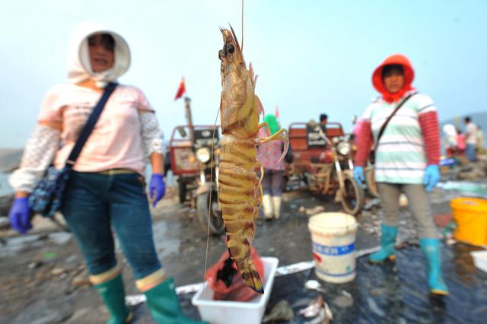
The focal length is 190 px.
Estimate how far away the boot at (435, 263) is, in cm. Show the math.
Edges: (429, 237), (440, 295)
Actual size ≈ 37.1 cm
Size in the image = √((440 - 429)² + (295 - 237)²) = 59 px
Distance = focal length · actual size / size in the image = 190 · 37.1 / 59 = 119.5 cm
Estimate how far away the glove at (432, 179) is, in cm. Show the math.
Edges: (433, 164), (429, 192)
Actual size ≈ 18.1 cm
Size in the image = √((433 - 429)² + (192 - 164)²) = 28 px
Distance = focal length · actual size / size in the image = 190 · 18.1 / 28 = 122.8 cm
